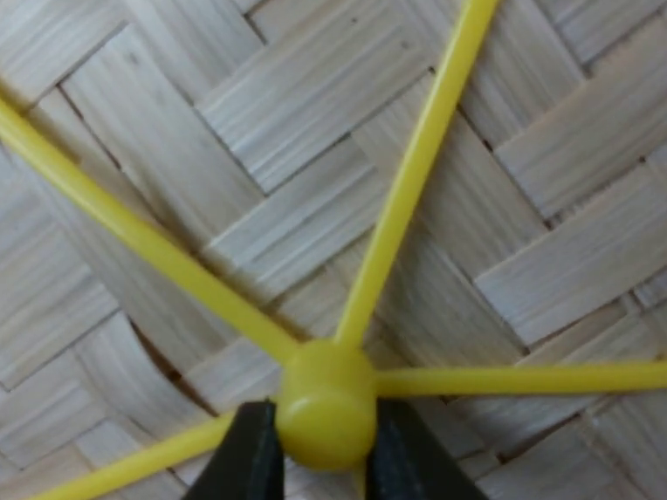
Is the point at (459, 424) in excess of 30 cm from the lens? nope
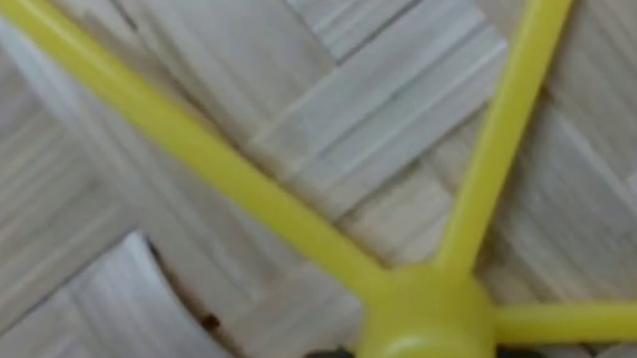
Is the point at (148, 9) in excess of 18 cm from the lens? nope
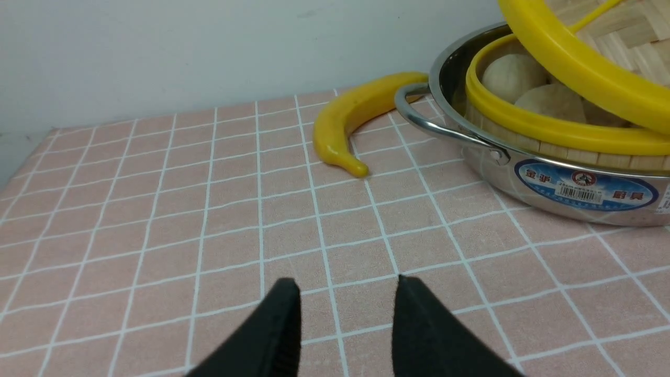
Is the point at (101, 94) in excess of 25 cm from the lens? yep
